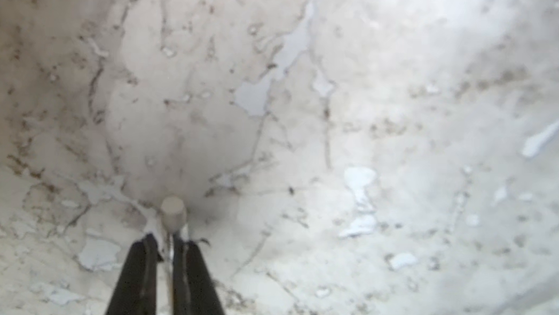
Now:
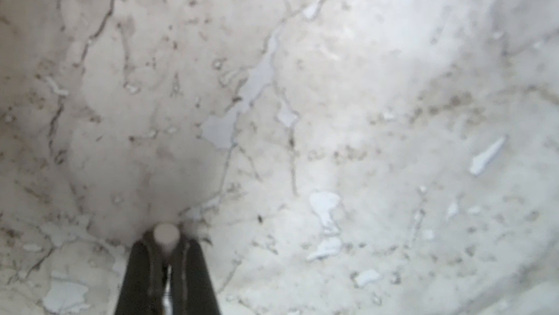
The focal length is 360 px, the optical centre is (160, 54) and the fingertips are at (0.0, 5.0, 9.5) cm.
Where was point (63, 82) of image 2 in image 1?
[103, 43]
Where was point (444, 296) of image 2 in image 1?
[488, 288]
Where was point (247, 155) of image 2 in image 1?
[281, 124]
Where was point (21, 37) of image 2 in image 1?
out of view
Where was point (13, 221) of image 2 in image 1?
[54, 177]
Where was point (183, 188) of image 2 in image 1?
[215, 154]
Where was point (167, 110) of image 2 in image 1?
[202, 75]
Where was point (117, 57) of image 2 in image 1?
[155, 20]
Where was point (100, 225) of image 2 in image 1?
[134, 186]
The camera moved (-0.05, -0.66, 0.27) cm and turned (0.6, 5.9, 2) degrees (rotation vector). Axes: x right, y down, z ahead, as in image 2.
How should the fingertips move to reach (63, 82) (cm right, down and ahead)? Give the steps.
Same point in image 1: (103, 43)
Lens distortion: small, but non-square pixels can throw off triangulation
Depth by eye ≈ 8.0 cm
Right of the camera = (x - centre x) × depth / focal length = (63 - 160) × 8.0 / 360 = -2.2 cm
Down from the camera = (y - centre y) × depth / focal length = (82 - 54) × 8.0 / 360 = 0.6 cm
From the fingertips = (right, down, depth) - fingertips = (-2.2, 0.6, 8.0) - (0.0, 5.0, 9.5) = (-2.2, -4.4, -1.5) cm
Between the fingers? no
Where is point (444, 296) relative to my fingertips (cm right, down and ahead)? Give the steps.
Same point in image 1: (488, 288)
Lens distortion: small
With the camera's turn undone = (488, 288) rotated by (-0.6, -5.9, -2) degrees = (435, 264)
Disparity in y = 264 - 296 = -32 px
Pixels from centre = 264 - 54 = 210 px
Depth = (focal length × move down - pixels from centre × move ahead) / disparity = (360 × (-0.66) - 210 × 0.27) / (-32) = (-237.6 - 56.7) / (-32) = -294.3 / (-32) = 9.2 cm
Right of the camera ≈ 7.3 cm
Down from the camera ≈ 5.8 cm
From the fingertips = (right, down, depth) - fingertips = (7.3, 5.8, 9.2) - (0.0, 5.0, 9.5) = (7.3, 0.8, -0.3) cm
Between the fingers? no
